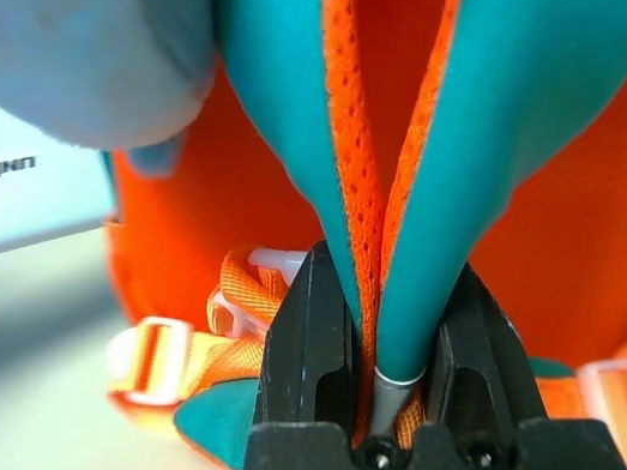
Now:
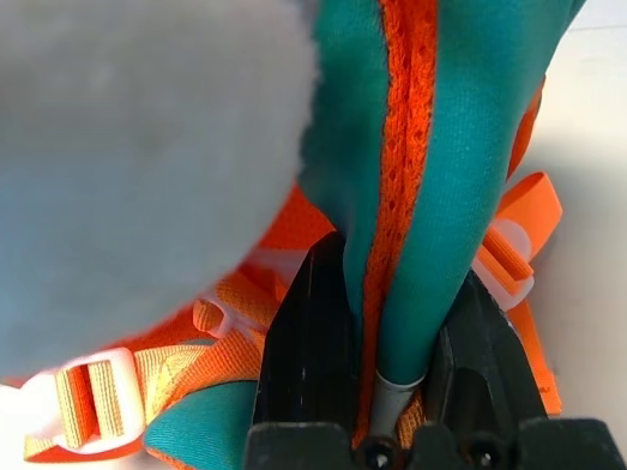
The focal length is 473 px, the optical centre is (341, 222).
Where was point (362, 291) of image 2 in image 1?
moved
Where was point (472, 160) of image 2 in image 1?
moved
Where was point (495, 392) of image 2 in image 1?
on the gripper
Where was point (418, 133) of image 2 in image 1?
moved
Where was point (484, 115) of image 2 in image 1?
moved
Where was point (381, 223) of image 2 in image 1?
moved
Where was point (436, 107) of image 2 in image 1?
moved
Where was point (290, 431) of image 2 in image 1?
on the gripper
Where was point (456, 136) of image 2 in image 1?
moved
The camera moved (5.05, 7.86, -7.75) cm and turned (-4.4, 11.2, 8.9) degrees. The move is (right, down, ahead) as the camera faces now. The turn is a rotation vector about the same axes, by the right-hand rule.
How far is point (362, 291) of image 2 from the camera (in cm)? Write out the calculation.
In image 1: it moved, so can't triangulate
Estimated depth ≈ 8.6 cm
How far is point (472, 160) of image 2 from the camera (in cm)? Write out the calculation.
In image 1: it moved, so can't triangulate
Estimated depth ≈ 7.2 cm
